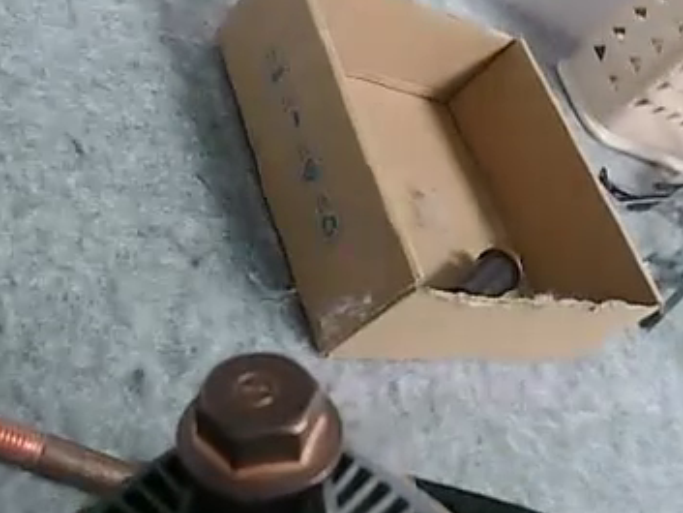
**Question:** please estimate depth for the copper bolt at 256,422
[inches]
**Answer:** 4.3 inches.

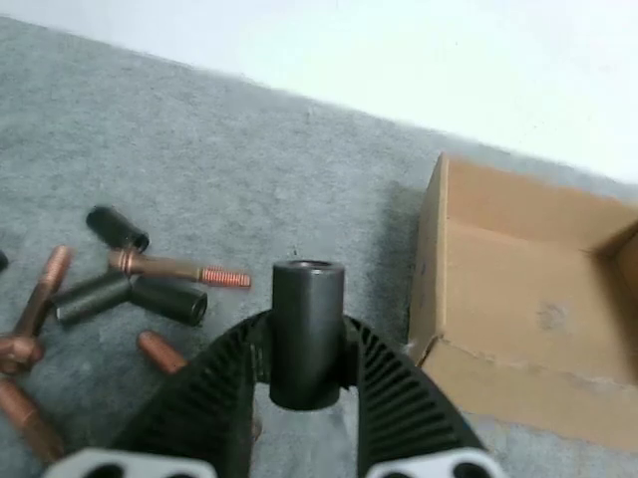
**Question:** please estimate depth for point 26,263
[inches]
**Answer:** 9.5 inches.

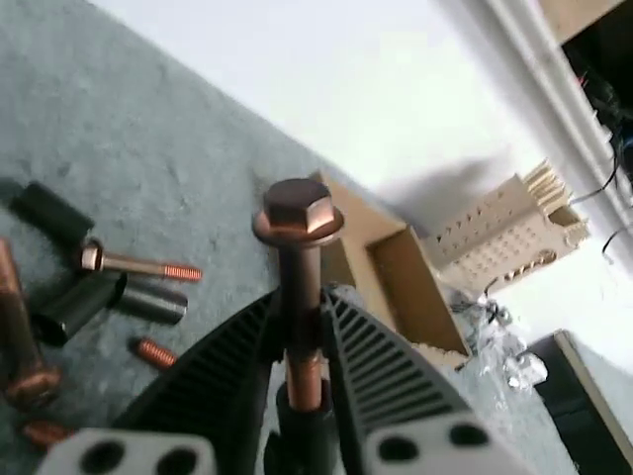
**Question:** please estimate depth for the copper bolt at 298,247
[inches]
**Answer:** 4.1 inches.

